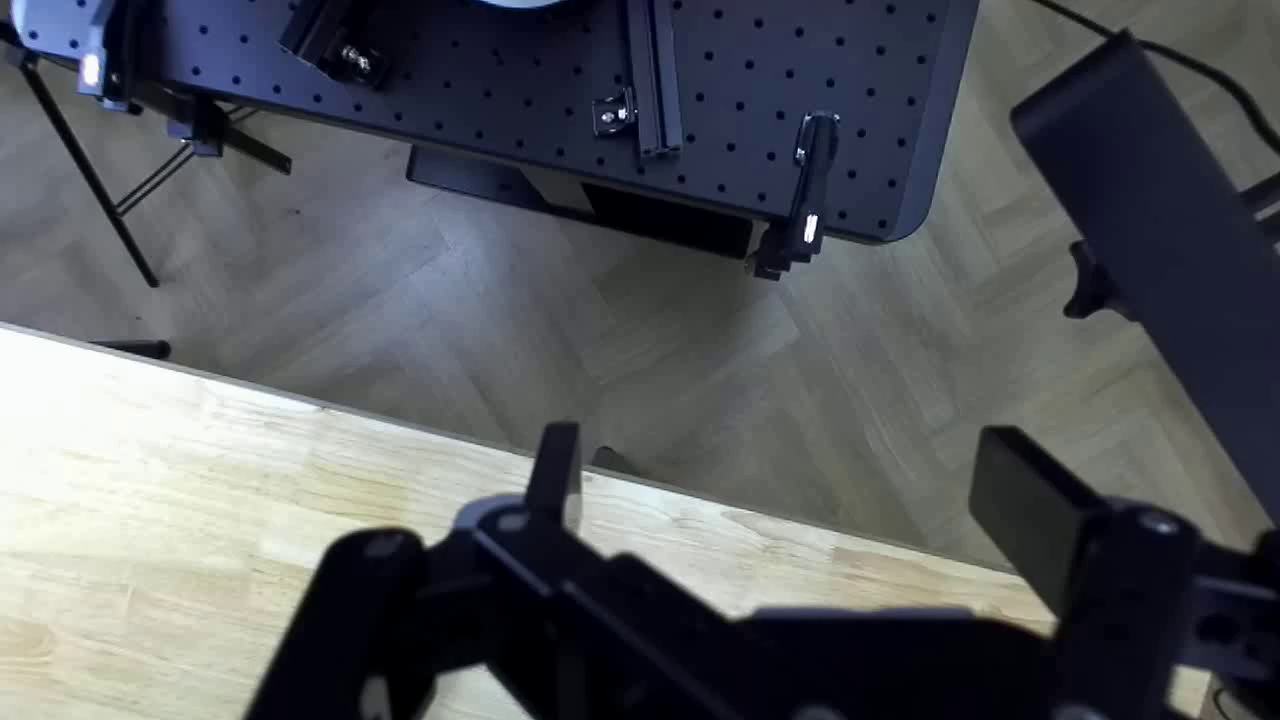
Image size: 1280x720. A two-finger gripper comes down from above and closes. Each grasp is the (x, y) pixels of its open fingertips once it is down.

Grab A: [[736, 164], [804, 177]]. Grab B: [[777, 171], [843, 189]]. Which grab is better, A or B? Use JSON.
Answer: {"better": "B", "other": "finger_hits_object"}

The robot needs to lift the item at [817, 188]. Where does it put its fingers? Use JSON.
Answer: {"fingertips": [[781, 183], [835, 193]]}

